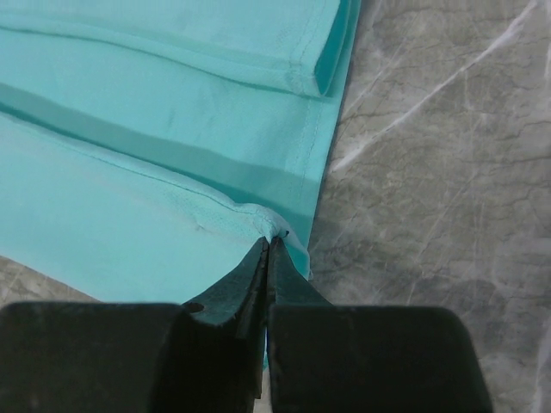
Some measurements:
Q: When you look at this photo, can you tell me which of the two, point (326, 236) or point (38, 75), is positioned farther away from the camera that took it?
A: point (38, 75)
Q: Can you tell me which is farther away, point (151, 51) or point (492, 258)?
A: point (151, 51)
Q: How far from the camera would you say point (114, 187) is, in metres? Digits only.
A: 0.22
